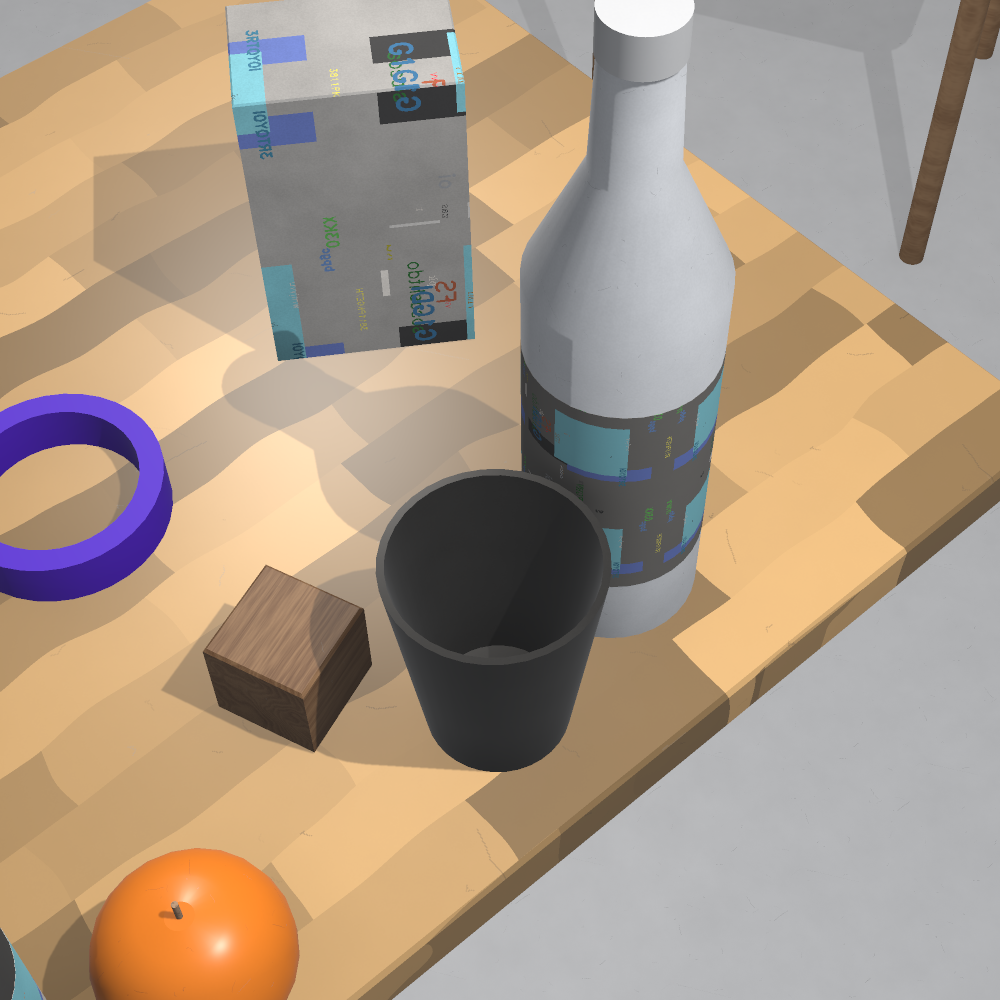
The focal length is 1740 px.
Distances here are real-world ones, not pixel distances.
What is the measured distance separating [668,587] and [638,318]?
0.17 meters

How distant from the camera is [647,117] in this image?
1.769 ft

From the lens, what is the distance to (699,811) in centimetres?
160.3

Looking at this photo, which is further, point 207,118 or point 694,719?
point 207,118

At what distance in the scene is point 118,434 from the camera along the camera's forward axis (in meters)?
0.79

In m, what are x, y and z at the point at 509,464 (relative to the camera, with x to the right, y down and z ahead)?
(0.004, -0.016, 0.799)

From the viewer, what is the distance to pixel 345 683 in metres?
0.71

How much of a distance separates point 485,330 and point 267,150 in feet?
0.53

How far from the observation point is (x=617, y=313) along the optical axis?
1.924 ft

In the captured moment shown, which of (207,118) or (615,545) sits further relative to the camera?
(207,118)

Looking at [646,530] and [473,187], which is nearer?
[646,530]

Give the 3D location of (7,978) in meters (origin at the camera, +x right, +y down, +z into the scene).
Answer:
(-0.150, 0.146, 0.532)

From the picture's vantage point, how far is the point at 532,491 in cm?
66.4

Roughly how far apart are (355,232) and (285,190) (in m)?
0.04

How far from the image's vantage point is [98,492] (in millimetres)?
793

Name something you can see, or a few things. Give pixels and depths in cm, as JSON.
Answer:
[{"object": "bottle", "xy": [630, 320], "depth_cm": 58.7}, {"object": "cube", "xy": [289, 657], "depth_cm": 68.6}]

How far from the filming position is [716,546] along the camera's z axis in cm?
77.1

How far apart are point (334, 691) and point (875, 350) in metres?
0.32
